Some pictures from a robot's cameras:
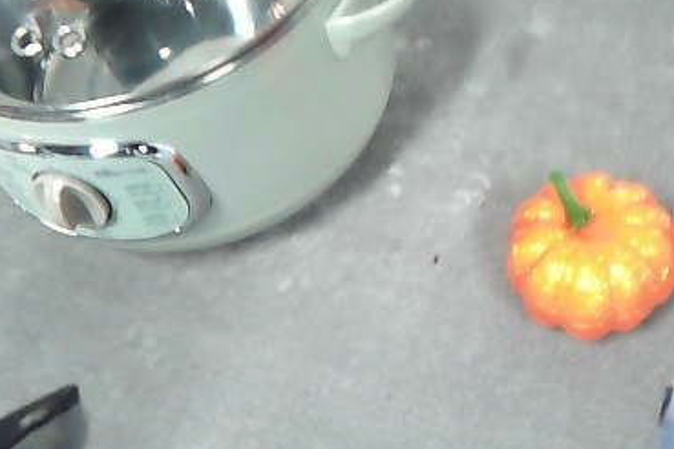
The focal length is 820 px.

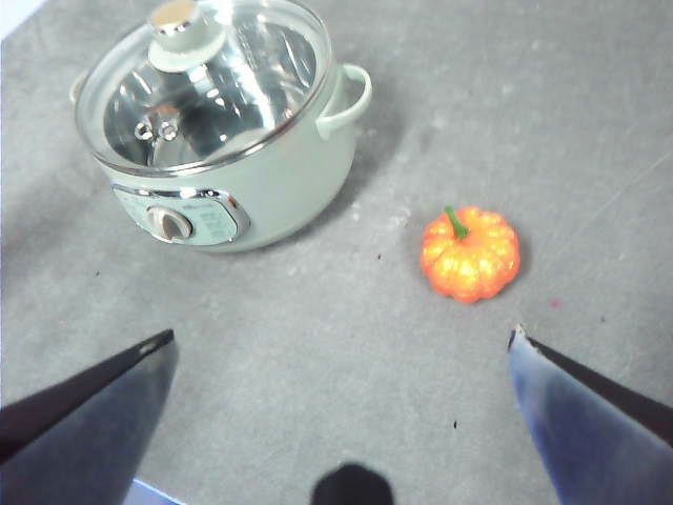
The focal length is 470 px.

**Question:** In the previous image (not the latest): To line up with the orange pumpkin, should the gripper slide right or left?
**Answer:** right

